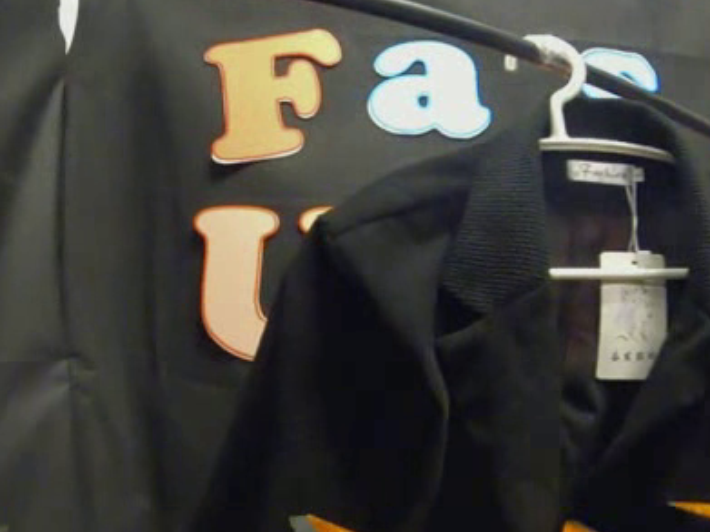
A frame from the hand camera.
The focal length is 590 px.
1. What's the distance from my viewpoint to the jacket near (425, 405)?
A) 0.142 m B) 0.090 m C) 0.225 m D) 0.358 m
D)
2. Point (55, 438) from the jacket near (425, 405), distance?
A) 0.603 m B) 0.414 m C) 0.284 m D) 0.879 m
D)
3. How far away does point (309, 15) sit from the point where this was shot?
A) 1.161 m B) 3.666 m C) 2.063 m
A)
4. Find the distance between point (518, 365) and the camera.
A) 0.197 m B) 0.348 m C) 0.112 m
B)
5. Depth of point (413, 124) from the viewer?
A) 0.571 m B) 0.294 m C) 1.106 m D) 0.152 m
C)
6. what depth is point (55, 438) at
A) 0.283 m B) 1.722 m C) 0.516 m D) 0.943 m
D)
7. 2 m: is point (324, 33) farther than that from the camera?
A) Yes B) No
B)
